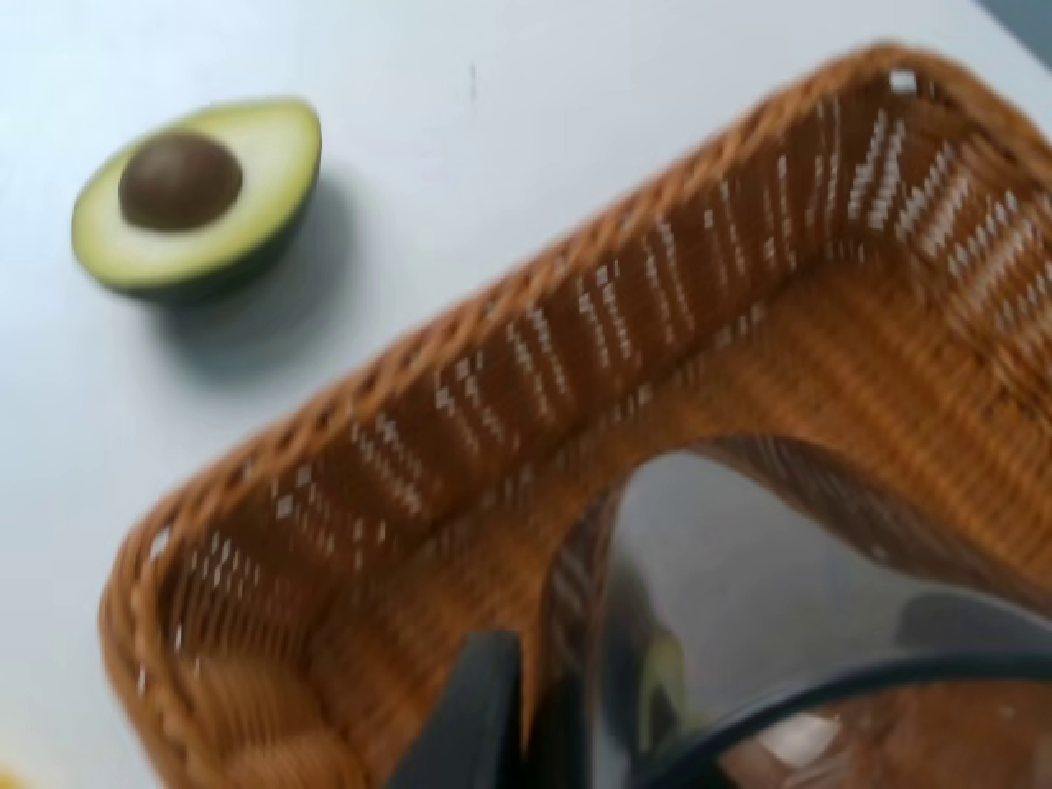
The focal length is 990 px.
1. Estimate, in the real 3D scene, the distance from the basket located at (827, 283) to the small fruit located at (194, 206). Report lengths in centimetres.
20.6 cm
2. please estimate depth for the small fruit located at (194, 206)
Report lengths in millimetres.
303 mm
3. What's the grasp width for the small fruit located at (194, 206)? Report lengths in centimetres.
5.2 cm
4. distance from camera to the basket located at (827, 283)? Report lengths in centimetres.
33.6 cm
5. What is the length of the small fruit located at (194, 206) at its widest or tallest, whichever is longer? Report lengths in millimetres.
82 mm
